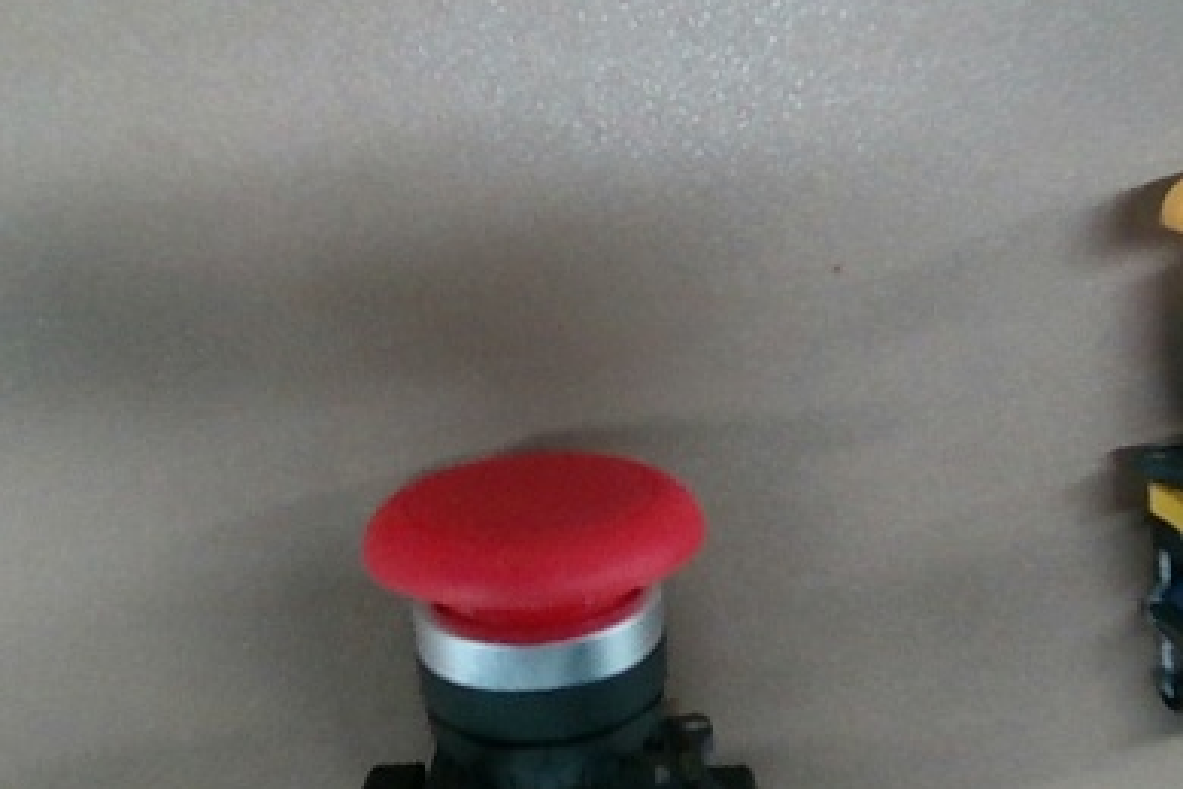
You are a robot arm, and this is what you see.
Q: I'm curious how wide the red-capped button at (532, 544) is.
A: roughly 3.6cm
